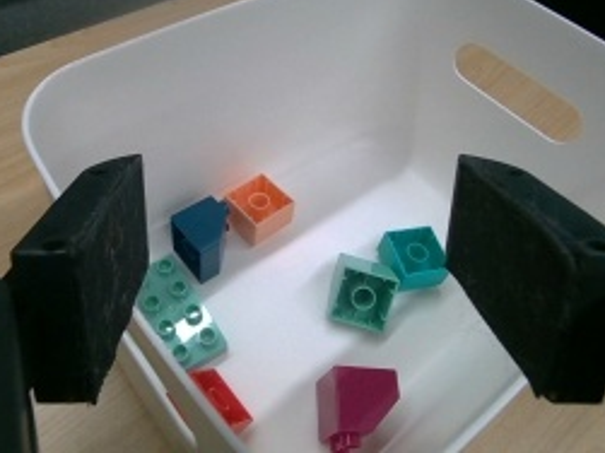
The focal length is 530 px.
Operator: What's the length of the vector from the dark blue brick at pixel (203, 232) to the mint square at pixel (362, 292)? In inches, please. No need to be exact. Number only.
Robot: 4
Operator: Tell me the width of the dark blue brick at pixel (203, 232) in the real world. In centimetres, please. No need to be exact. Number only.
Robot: 3
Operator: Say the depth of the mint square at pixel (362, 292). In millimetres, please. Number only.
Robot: 297
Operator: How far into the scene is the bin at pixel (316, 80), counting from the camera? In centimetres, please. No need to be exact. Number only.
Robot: 32
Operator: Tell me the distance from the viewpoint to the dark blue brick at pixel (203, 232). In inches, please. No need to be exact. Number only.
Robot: 11
